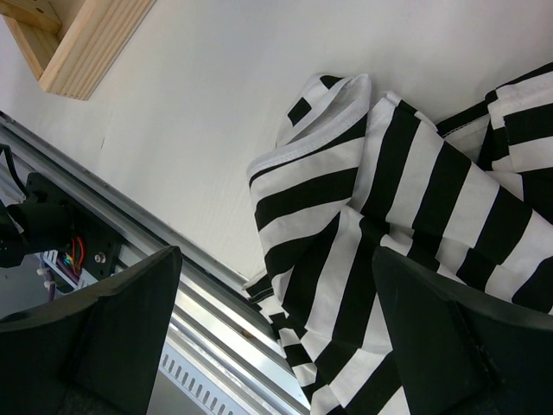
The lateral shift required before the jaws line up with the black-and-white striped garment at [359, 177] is 6cm right.
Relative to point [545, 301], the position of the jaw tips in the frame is higher.
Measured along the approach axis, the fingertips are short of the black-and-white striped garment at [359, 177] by 9cm.
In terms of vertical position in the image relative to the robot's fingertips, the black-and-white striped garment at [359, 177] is further up.
